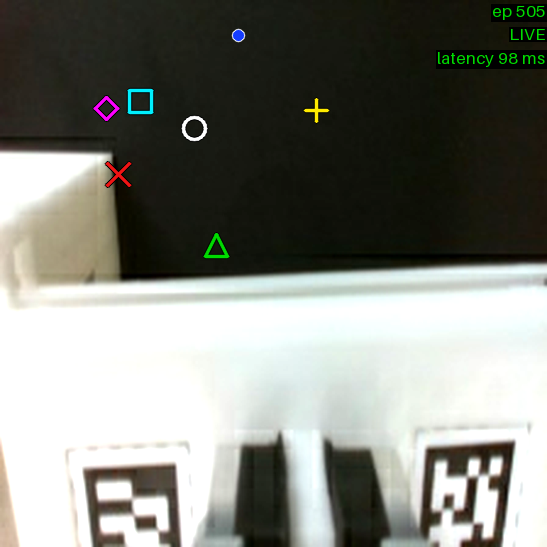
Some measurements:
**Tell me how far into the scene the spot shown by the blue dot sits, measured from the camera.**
12.2 cm

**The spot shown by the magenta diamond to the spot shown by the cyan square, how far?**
1.1 cm

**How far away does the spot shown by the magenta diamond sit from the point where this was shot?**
12.7 cm

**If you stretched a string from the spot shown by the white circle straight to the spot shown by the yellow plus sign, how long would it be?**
4.0 cm

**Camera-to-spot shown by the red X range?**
13.1 cm

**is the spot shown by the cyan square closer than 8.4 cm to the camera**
Nope

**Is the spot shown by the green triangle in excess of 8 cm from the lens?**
Yep

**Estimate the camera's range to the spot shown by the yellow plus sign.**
12.6 cm

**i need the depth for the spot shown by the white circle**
12.8 cm

